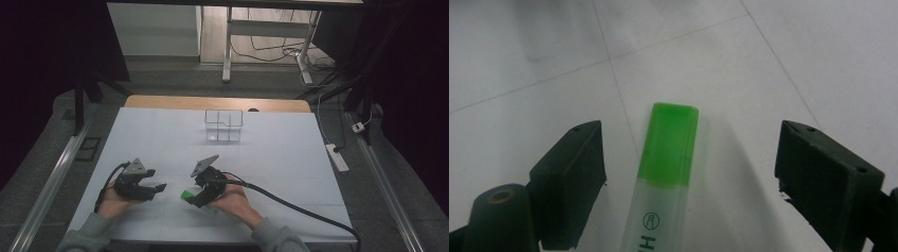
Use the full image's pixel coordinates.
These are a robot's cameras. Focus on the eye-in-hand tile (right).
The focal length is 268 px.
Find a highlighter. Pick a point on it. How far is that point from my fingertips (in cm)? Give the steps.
Where the fingertips would meet: pixel (687, 138), depth ≈ 11.2 cm
Highlighter: pixel (668, 160), depth ≈ 12.1 cm
Ahead = object depth - fingertip depth = 12.1 - 11.2 = 0.9 cm
Right of the fingertips ≈ -0.8 cm
Down from the fingertips ≈ 1.1 cm
Straight-line distance = sqrt(ahead^2 + right^2 + down^2) = sqrt(0.9^2 + (-0.8)^2 + 1.1^2) = 1.6 cm
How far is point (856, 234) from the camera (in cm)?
6.8
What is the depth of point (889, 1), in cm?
16.2
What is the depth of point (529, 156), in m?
0.144
